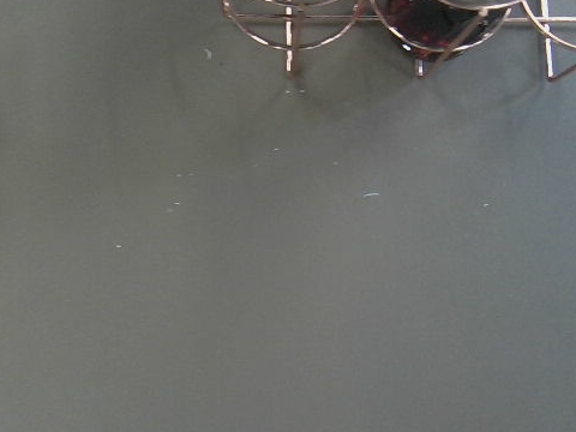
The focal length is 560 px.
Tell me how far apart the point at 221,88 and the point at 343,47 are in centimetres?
9.1

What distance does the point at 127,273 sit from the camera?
0.375 metres

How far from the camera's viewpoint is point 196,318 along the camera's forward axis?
0.375m

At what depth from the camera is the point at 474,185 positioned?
1.277 ft

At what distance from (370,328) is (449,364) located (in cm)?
5.7

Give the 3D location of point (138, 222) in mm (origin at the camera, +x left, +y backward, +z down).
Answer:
(102, -378, 5)

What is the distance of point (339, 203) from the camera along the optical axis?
0.384 m

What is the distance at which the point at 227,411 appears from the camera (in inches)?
14.64

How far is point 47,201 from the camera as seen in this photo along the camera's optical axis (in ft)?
1.235

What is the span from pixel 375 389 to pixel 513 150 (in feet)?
0.615

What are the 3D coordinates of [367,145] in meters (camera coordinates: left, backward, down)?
(-0.055, -0.388, -0.049)

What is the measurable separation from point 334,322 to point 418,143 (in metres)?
0.135

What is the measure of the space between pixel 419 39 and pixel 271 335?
0.214m

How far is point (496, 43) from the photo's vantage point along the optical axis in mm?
396

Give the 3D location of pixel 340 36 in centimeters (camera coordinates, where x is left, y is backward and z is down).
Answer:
(-3.7, -39.2, -12.6)

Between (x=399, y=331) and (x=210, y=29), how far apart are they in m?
0.245

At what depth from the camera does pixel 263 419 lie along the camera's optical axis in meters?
0.372

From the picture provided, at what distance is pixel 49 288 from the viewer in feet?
1.223
